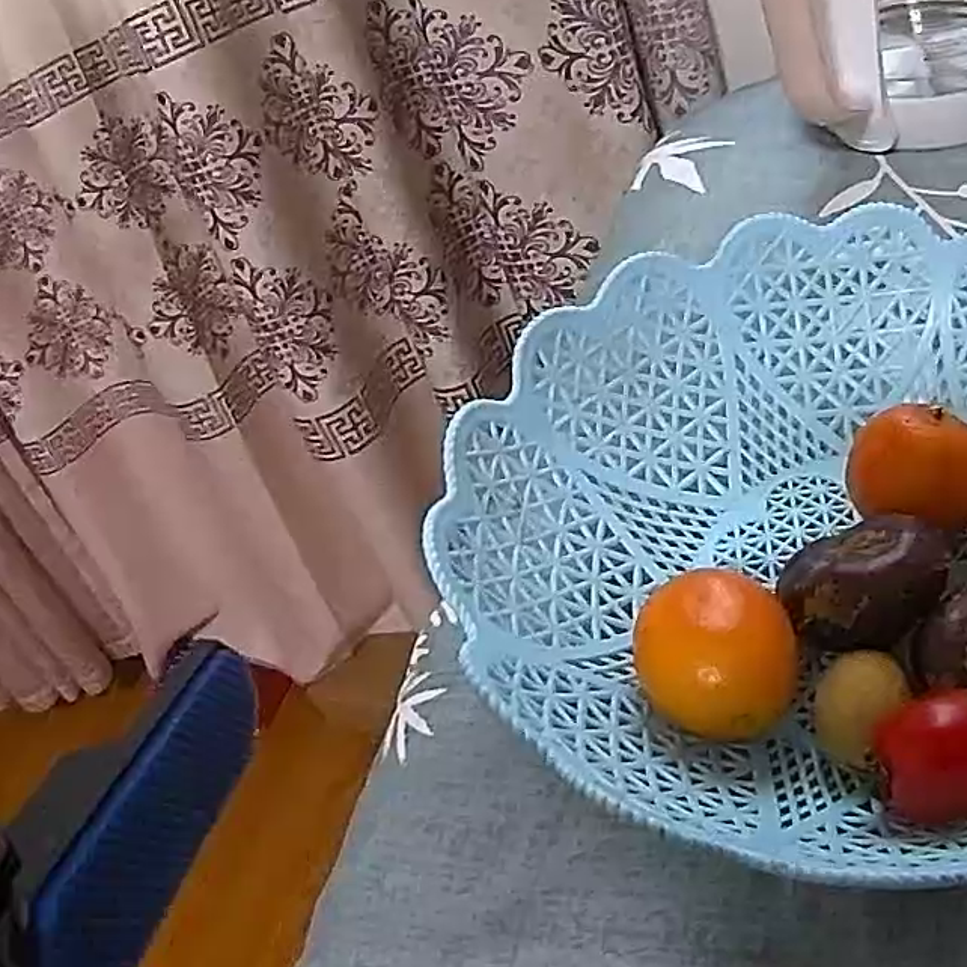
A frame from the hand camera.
Prompt: Would someone who claims the light blue lattice basket seen at <672, 427> lies left of the image centre be mistaken?
A: yes
B: no
Response: A

Prompt: Does the left side of the frame lie nearer to the orange seen at <714, 637> than the right side does?
A: yes
B: no
Response: B

